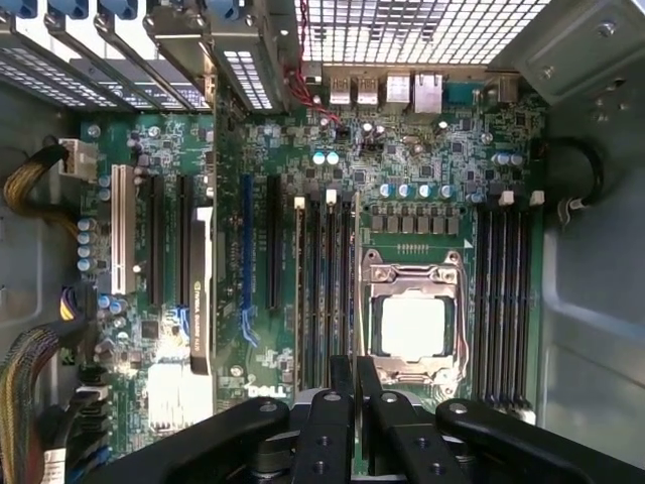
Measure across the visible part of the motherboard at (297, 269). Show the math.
True span: about 31.9 cm
Endpoints: (83, 277), (540, 260)
Apparent span = sqrt((540 - 83)^2 + (277 - 260)^2) = 457 px
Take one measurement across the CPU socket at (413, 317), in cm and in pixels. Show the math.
True span: about 8.2 cm
Endpoints: (413, 384), (414, 266)
Apparent span = sqrt((414 - 413)^2 + (384 - 266)^2) = 118 px
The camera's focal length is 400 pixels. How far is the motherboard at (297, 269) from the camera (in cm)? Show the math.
Distance from the camera = focal length * true span / apparent span = 400 * 31.9 / 457 = 27.9 cm
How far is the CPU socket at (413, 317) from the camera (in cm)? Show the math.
Distance from the camera = focal length * true span / apparent span = 400 * 8.2 / 118 = 27.8 cm
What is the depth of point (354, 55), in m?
0.223
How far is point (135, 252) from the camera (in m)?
0.273
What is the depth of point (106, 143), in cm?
27.2
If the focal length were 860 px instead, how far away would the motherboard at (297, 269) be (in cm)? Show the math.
Distance from the camera = focal length * true span / apparent span = 860 * 31.9 / 457 = 60.0 cm
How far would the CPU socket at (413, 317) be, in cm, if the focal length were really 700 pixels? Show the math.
Distance from the camera = focal length * true span / apparent span = 700 * 8.2 / 118 = 48.6 cm
